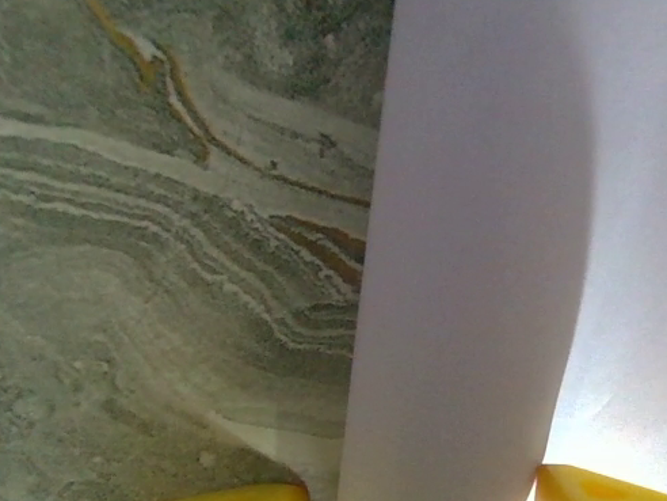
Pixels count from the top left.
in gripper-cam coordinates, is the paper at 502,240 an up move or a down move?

Shift up.

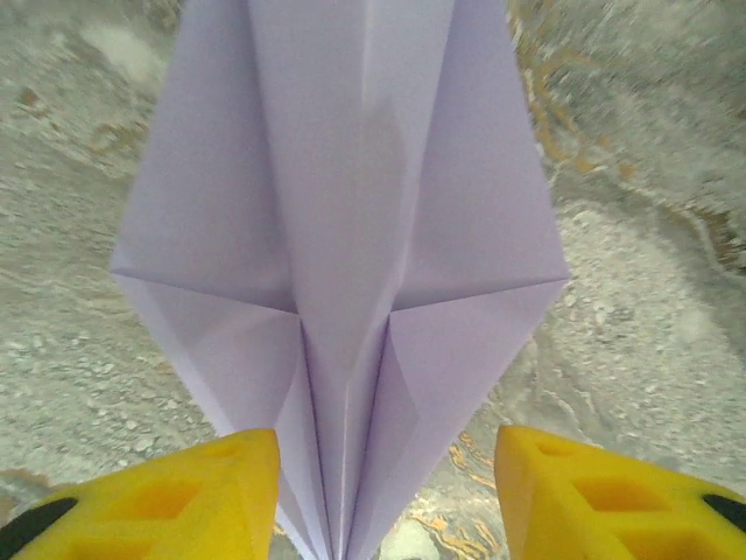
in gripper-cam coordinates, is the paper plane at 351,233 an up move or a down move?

Shift up.

